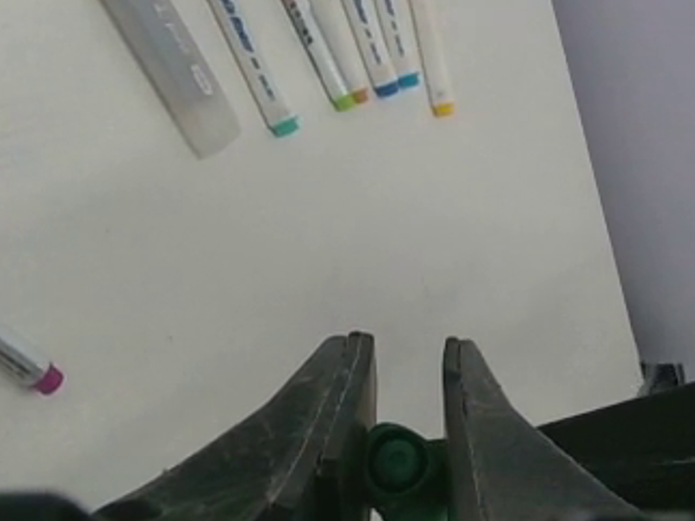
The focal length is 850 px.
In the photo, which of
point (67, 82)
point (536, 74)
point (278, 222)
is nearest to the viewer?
point (67, 82)

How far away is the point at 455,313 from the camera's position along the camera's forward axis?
1.583ft

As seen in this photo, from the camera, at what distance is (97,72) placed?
0.31 meters

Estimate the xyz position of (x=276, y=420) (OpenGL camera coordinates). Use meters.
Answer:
(-0.008, -0.019, -0.102)

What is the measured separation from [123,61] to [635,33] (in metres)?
0.51

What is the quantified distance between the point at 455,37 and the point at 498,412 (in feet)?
1.48

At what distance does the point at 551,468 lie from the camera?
0.09 meters

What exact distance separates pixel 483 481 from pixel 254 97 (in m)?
0.31

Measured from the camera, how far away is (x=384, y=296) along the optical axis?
1.411ft

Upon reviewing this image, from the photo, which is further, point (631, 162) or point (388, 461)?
point (631, 162)

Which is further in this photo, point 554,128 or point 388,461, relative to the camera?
point 554,128

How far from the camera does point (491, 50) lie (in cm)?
56.3

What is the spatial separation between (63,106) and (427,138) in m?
0.23

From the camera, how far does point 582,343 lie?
621mm

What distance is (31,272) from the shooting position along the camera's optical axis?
281 millimetres

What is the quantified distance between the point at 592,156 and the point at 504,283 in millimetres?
264

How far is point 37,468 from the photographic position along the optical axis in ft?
0.90

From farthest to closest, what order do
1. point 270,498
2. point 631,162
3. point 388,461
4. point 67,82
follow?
point 631,162
point 67,82
point 388,461
point 270,498

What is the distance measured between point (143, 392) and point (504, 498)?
249 mm

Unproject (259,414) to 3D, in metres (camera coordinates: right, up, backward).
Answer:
(-0.011, -0.019, -0.105)

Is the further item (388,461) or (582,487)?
(388,461)

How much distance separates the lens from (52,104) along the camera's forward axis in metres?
0.29

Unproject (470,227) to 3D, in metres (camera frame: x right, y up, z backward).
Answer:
(0.075, 0.020, -0.508)
